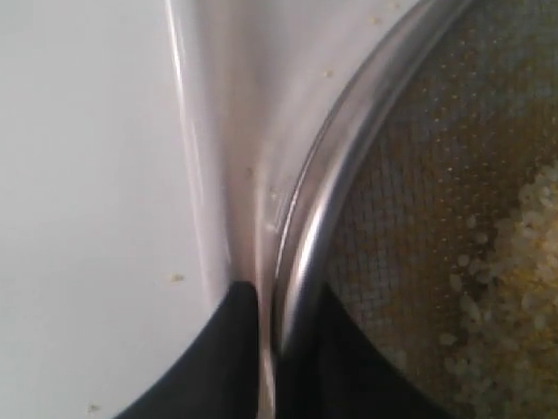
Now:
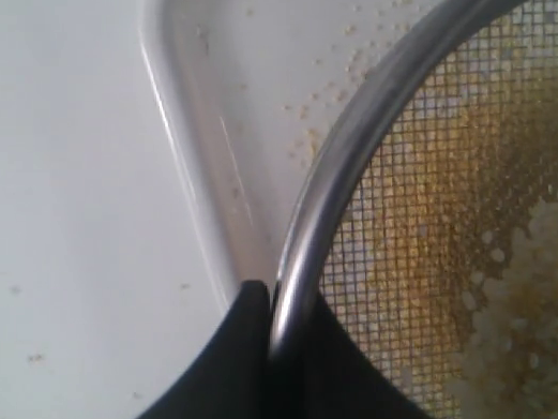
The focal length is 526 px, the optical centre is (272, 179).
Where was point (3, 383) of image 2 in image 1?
out of view
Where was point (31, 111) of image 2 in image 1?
[21, 11]
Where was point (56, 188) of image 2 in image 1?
[36, 118]
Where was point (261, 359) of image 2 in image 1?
on the gripper
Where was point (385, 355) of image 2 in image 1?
hidden
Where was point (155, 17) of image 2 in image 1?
out of view
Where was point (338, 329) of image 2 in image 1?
on the gripper
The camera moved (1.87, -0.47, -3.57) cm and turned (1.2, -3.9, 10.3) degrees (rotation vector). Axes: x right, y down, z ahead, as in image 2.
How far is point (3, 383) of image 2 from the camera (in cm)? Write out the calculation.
Same point in image 1: out of view, so can't triangulate
Depth by eye ≈ 16.2 cm
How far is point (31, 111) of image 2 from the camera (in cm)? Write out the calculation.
Same point in image 1: (21, 11)
Lens distortion: small
With the camera's turn undone = (21, 11) rotated by (-1.2, 3.9, -10.3) degrees = (41, 71)
Disparity in y = 71 - 111 = -40 px
Pixels from centre = 71 - 179 = -108 px
Depth = (focal length · move down - pixels from centre · move ahead) / disparity = (526 · (-0.47) - (-108) · (-3.57)) / (-40) = (-247.22 - 385.56) / (-40) = -632.78 / (-40) = 15.8 cm
